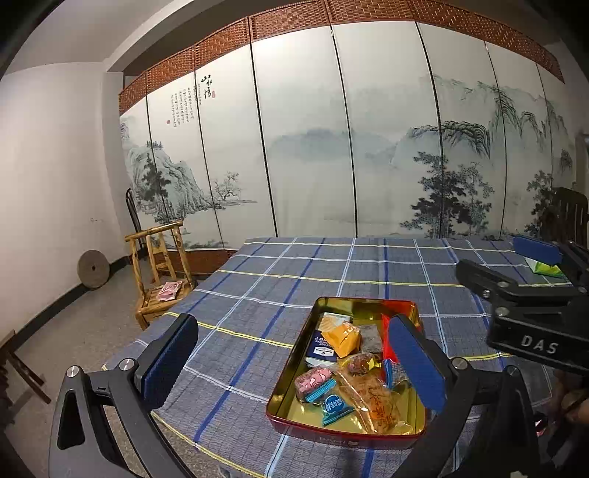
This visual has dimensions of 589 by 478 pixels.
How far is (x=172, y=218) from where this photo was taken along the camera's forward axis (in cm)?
169.5

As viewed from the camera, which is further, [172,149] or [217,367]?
[172,149]

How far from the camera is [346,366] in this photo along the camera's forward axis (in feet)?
0.822

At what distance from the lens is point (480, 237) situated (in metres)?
1.015

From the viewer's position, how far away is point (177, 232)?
1.255m

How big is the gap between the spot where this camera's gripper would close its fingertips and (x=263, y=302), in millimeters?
362

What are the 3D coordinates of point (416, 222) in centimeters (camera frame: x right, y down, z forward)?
(67.4, -15.0, 111.0)

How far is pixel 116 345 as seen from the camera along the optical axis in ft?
3.862

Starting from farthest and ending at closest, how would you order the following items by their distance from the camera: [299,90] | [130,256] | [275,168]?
[130,256], [275,168], [299,90]

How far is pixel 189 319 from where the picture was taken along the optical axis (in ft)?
0.317

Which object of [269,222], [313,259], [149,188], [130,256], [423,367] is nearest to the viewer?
[423,367]

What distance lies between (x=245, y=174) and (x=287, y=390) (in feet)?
4.267

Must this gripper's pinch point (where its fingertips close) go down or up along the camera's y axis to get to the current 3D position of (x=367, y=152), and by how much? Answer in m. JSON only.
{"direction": "up", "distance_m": 0.544}

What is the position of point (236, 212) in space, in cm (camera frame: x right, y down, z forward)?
(-38.1, -25.2, 149.0)

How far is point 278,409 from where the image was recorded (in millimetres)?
234

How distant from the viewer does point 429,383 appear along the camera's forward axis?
0.204 ft

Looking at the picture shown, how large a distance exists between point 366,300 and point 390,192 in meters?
0.923

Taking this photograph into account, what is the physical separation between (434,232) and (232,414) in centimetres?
125.7

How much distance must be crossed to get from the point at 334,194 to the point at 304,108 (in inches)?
20.34

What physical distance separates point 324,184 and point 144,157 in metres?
1.529

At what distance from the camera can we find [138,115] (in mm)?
1351

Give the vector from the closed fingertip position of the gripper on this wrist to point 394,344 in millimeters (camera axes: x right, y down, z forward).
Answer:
(50, 12, -34)

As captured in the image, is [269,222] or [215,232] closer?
[269,222]

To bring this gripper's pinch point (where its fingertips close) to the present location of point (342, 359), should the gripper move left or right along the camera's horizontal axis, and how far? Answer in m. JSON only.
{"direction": "right", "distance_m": 0.065}

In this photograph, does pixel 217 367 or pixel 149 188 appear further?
pixel 149 188

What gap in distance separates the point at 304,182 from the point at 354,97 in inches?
22.25

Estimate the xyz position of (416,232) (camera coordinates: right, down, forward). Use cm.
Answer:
(68.4, -9.4, 113.1)
